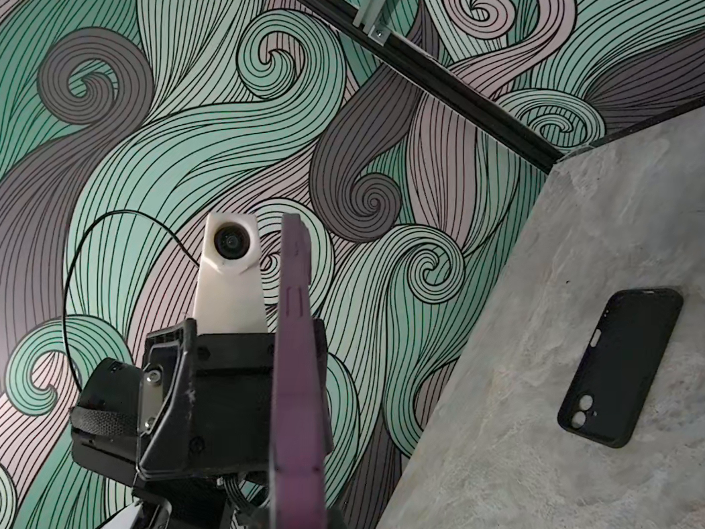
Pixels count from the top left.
[request] Identify the one closer to the camera: pixel (571, 43) or pixel (278, 189).
[reply] pixel (571, 43)
[request] Pixel (314, 18) to pixel (571, 43), how far? Roughly is fine.
[reply] 38 cm
[request] What's the z-distance of pixel (567, 87) from the camera? Roughly is fine.
[reply] 70 cm
[request] Camera-to-pixel (404, 208) range? Roughly is fine.
[reply] 79 cm
[request] Pixel (314, 18) vs pixel (526, 397): is the first one nearer the camera? Reply YES or NO.
[reply] NO
[request] Please give distance of pixel (404, 208) from pixel (655, 158). Roughly is fine.
[reply] 34 cm
